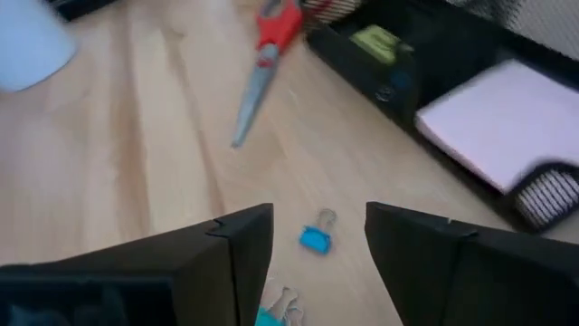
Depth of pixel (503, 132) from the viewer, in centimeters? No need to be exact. 15 centimeters.
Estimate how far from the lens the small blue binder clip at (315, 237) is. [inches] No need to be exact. 6 inches.
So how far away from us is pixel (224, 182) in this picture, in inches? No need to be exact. 7 inches.
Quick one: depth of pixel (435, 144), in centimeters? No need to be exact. 16 centimeters.
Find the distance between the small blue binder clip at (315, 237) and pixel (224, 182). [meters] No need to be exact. 0.07 meters.
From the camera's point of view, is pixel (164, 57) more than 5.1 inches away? Yes.
